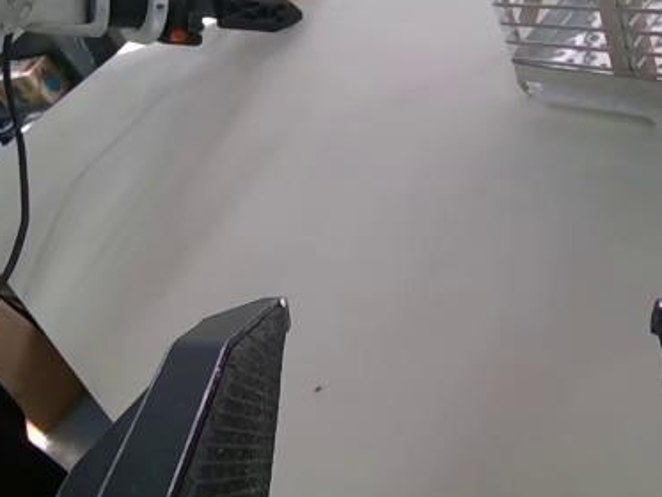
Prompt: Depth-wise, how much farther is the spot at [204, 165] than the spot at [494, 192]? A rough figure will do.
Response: roughly 14 cm

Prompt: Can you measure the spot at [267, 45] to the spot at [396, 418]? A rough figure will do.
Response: roughly 36 cm

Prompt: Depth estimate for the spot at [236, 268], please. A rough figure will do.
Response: roughly 37 cm

